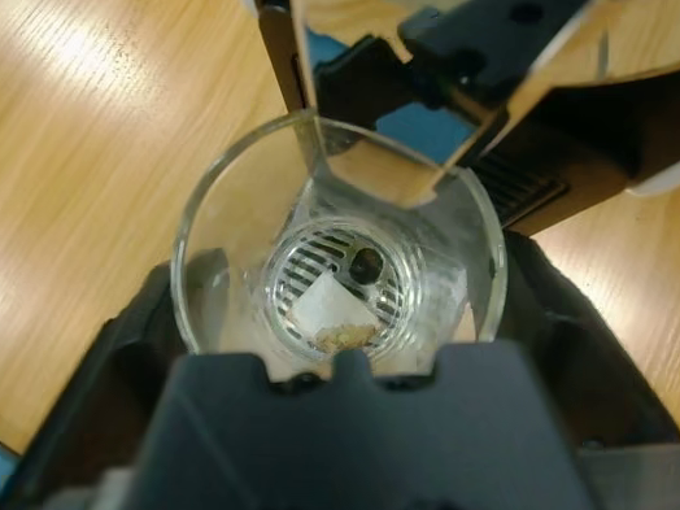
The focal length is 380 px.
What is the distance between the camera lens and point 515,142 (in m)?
0.082

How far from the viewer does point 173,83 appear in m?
0.212

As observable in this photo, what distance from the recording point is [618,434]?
6.8 cm

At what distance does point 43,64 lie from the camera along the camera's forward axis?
21.5cm

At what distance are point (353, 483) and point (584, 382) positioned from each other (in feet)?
0.200

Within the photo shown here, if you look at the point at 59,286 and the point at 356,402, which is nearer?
the point at 356,402

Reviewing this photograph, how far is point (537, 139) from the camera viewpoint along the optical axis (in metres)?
0.079

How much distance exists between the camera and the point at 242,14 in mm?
222

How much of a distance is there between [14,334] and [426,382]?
0.214 m

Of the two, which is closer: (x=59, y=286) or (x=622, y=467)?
(x=622, y=467)

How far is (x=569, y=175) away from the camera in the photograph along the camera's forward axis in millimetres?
84

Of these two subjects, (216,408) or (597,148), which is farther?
(597,148)

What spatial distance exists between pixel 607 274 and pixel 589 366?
0.468 feet

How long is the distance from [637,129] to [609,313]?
0.497 feet

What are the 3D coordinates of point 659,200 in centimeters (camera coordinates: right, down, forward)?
(16.6, -2.8, 19.9)

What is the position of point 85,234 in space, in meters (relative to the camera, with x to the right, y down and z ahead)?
(-0.128, -0.010, 0.194)

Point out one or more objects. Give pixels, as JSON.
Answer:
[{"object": "clear round glass cup", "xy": [336, 275]}]

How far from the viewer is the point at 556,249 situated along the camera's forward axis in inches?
7.60
